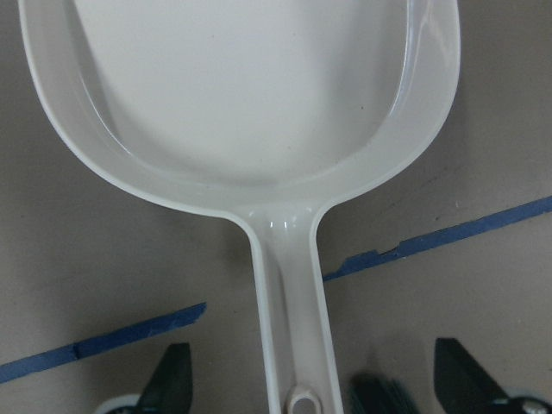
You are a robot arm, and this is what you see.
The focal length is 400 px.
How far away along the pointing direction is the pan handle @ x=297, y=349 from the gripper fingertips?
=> 1.2 centimeters
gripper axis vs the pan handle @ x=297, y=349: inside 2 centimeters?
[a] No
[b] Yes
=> b
